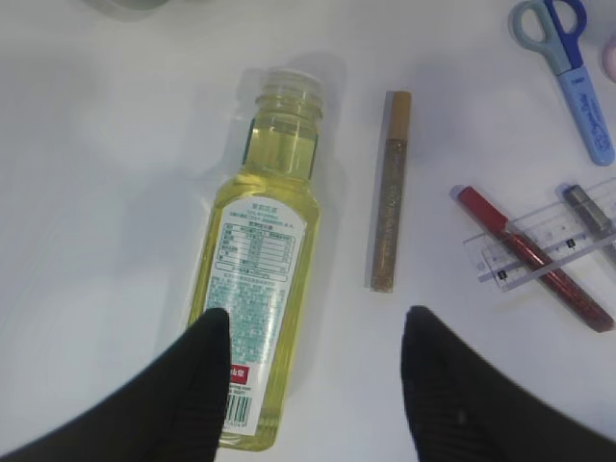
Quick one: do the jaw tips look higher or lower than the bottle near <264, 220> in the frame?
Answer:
Lower
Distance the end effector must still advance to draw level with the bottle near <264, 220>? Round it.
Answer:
13 cm
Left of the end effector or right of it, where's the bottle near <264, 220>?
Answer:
Left
